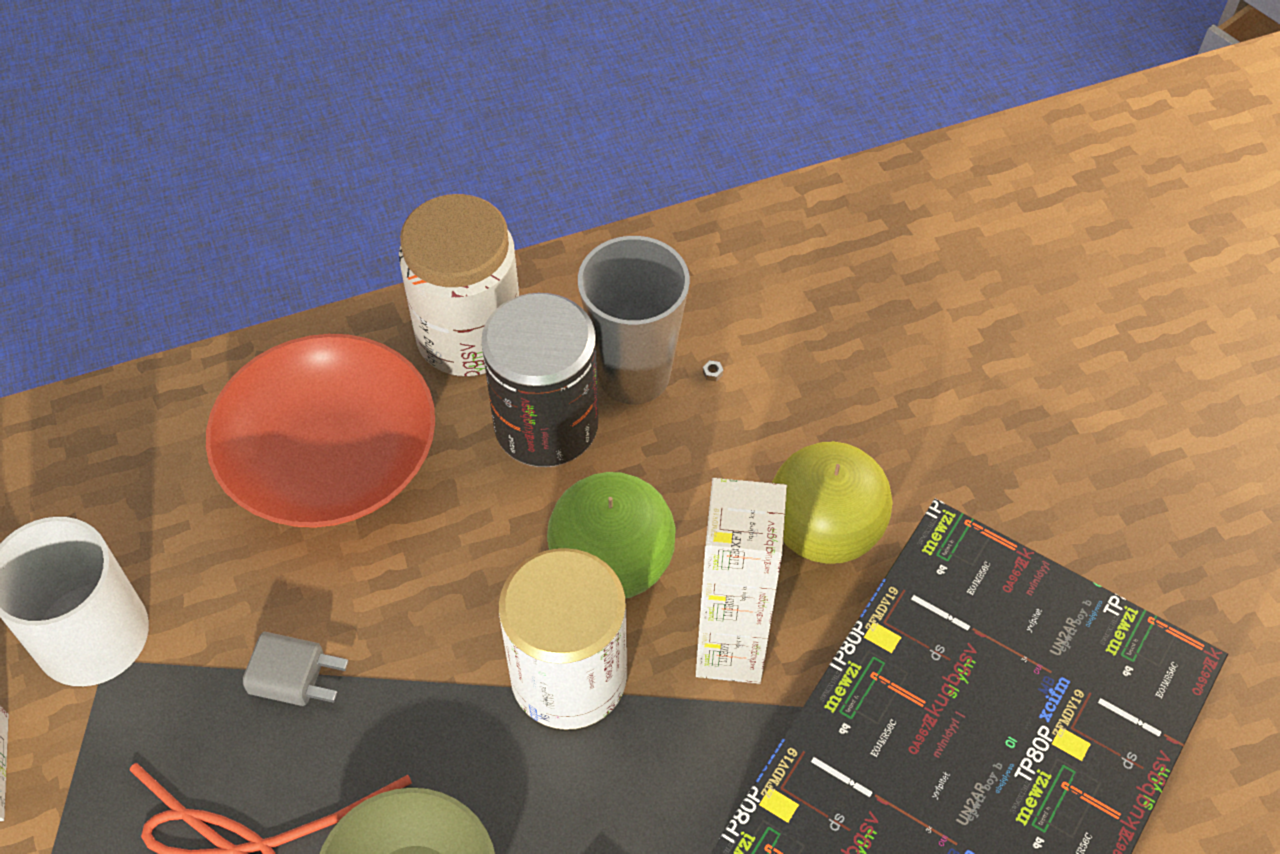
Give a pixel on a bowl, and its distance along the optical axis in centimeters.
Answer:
(320,430), 109.5 centimeters

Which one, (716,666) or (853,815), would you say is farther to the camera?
(716,666)

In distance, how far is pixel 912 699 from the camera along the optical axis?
3.073ft

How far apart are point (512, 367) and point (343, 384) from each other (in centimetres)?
17.2

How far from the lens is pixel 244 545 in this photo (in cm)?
105.0

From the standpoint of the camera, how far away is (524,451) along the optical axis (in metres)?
1.07

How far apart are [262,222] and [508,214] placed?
1.074 feet

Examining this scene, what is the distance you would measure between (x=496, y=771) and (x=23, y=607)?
319mm

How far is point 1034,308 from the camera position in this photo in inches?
45.58

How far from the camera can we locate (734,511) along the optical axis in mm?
860

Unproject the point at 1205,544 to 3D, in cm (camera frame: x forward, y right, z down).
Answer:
(105.1, 38.2, 7.9)

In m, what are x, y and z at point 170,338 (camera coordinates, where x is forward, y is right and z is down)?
(1.968, -0.594, -0.112)

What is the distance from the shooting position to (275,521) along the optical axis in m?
1.02

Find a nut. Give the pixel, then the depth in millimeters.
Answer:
(713, 375), 1117 millimeters

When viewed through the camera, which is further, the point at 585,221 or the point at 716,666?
the point at 585,221

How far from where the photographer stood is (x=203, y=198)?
209.3cm

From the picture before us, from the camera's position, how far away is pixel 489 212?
1.05 meters

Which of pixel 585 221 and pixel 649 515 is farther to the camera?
pixel 585 221

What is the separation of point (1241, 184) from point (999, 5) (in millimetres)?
1155
